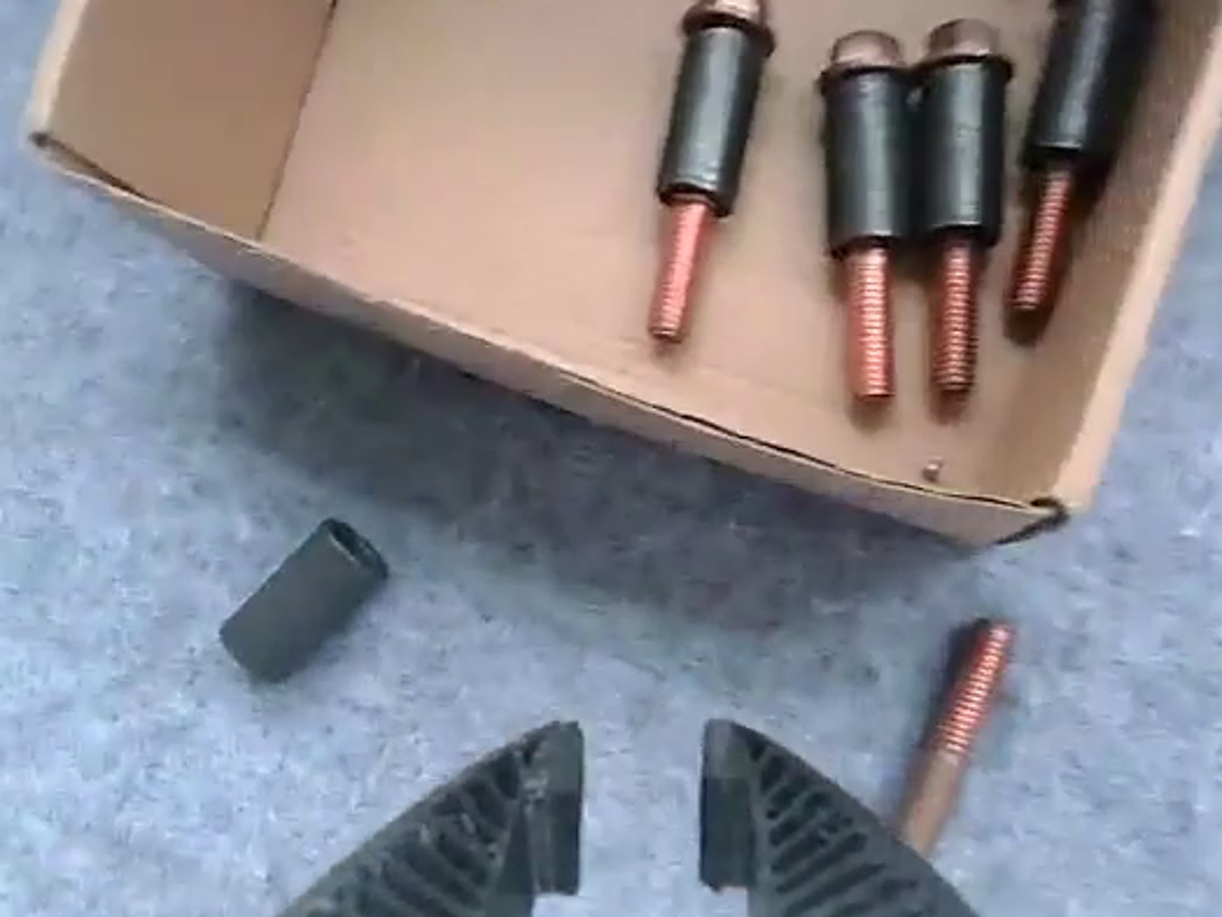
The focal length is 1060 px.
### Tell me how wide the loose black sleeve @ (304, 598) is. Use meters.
Looks like 0.020 m.

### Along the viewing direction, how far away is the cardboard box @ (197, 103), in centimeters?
That's 21.7 cm.

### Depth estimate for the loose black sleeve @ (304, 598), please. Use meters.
Looks like 0.230 m.

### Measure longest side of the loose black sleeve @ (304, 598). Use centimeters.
Probably 3.8 cm.

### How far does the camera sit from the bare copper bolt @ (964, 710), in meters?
The camera is 0.215 m from the bare copper bolt @ (964, 710).

